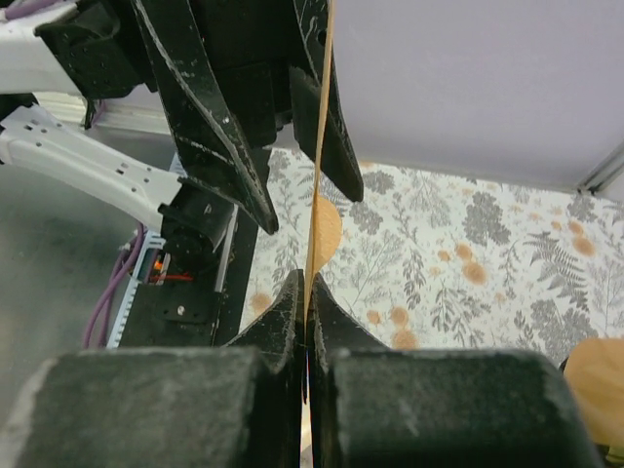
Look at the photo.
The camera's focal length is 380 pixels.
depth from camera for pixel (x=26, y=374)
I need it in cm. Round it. 45 cm
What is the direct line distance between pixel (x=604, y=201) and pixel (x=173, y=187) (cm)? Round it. 82 cm
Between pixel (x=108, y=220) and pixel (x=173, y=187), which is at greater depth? pixel (x=108, y=220)
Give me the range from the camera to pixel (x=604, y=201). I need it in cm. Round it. 76 cm
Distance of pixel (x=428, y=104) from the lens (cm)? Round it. 69 cm
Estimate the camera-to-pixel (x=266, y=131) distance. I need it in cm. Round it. 23 cm
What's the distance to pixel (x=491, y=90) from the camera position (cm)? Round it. 66 cm
